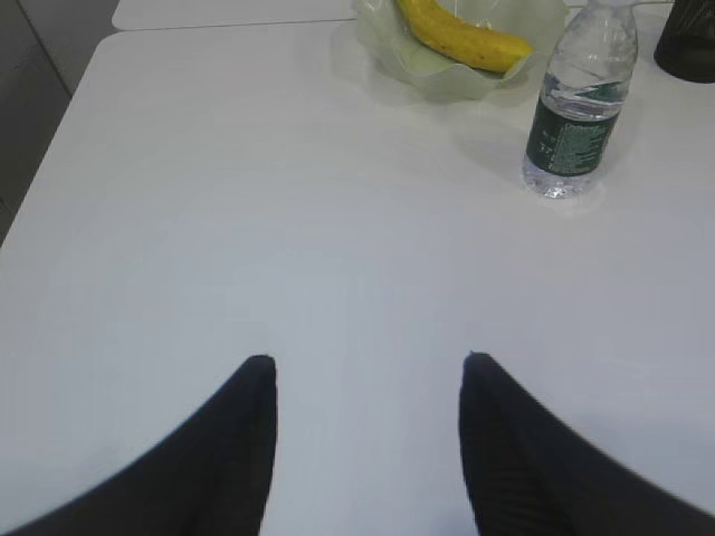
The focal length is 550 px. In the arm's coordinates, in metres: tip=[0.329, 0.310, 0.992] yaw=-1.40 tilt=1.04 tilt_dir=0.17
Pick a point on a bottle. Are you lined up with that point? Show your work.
Bottle: at (584, 89)
Spot straight below the gripper: below the image
Error right in the image ~ 0.152 m
Error up in the image ~ 0.278 m
Image right, in the arm's axes = (cos(yaw), sin(yaw)) = (cos(-1.40), sin(-1.40)) = (0.170, -0.985)
Image up, in the arm's axes = (-sin(yaw), cos(yaw)) = (0.985, 0.170)
Move = error right * image right + error up * image up = 0.152 * (0.170, -0.985) + 0.278 * (0.985, 0.170) = (0.300, -0.102) m
Target = tip + move = (0.329, 0.310) + (0.300, -0.102) = (0.629, 0.208) m
Distance to move = sqrt(0.300**2 + (-0.102)**2) = 0.317 m
Lined up (within 0.02 m)? 0.317 >= 0.02, so no
